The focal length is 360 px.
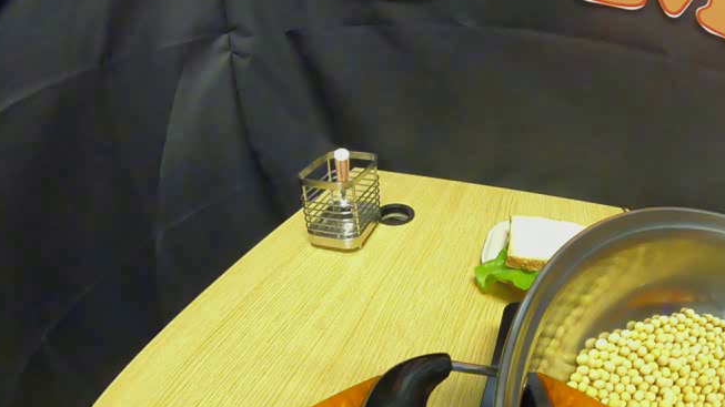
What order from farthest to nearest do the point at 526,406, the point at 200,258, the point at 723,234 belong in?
the point at 200,258
the point at 723,234
the point at 526,406

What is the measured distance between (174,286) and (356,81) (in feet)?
1.965

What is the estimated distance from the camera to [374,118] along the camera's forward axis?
0.724 meters

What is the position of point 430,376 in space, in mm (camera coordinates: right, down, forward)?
(23, 76, 121)

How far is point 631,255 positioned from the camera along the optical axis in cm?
15.5

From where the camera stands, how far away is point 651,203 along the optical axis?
50.1cm

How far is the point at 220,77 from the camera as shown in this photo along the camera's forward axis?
0.659 meters

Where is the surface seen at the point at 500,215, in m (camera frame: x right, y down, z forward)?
(0.203, 0.019, 0.498)

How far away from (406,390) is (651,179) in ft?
2.093

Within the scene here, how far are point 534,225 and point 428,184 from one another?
0.243m

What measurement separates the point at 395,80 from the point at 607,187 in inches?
18.40

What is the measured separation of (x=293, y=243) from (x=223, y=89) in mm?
435

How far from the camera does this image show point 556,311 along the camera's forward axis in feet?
0.472

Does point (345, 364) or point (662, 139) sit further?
point (662, 139)

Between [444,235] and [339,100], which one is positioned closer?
[444,235]

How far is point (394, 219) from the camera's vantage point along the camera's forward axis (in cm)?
50.6

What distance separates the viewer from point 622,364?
0.450 feet

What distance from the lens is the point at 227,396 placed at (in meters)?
0.248

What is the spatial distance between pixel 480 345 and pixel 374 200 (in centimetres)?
26.6

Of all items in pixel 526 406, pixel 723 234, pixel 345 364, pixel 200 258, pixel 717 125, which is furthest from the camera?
pixel 200 258

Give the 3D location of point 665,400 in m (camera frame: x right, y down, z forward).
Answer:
(0.152, 0.120, 0.107)

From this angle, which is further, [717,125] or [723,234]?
[717,125]

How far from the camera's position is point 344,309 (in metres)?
0.345
